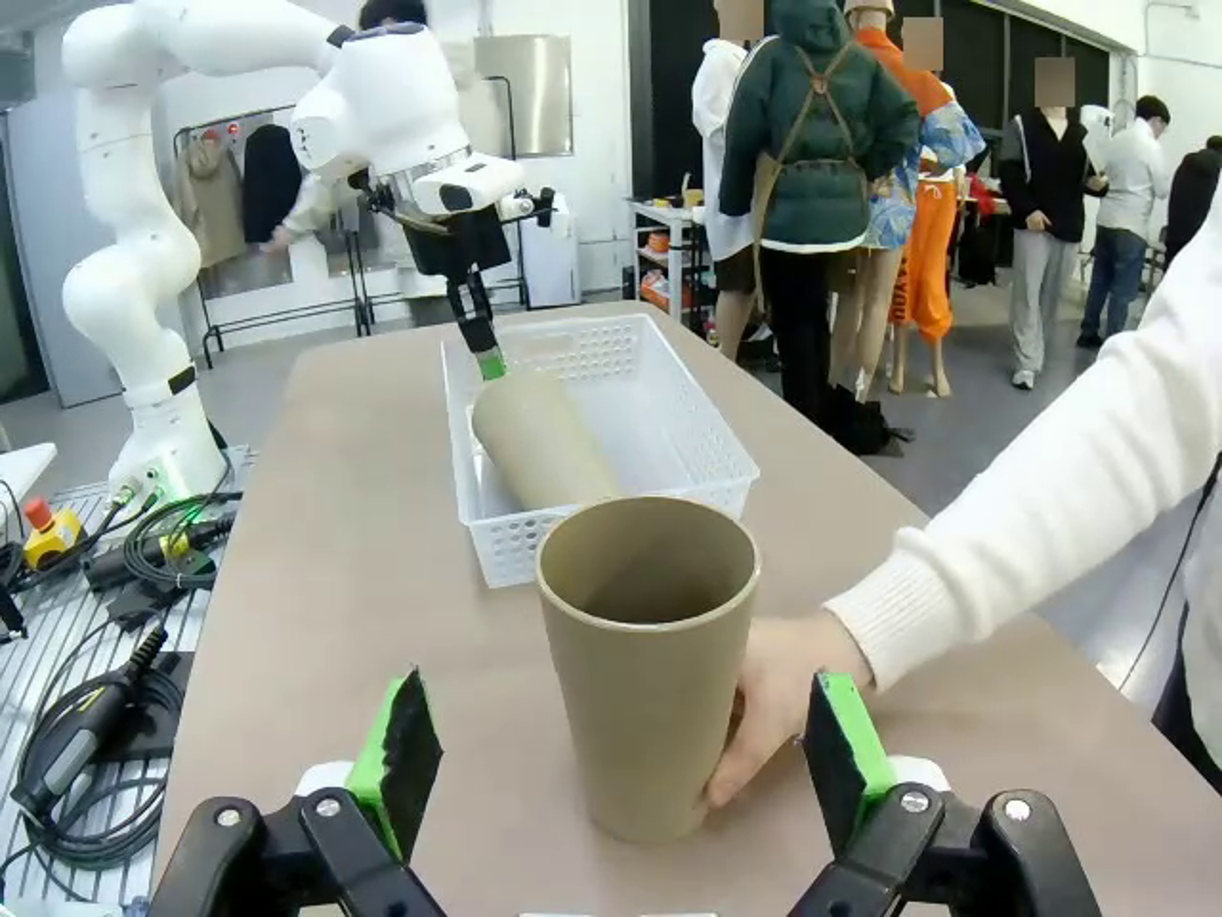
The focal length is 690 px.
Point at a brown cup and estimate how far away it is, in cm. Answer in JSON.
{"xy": [646, 577], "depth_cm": 30.7}
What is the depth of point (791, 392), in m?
2.219
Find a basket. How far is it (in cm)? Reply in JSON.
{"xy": [669, 444], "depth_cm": 67.8}
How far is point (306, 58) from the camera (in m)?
0.584
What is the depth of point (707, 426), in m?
0.557
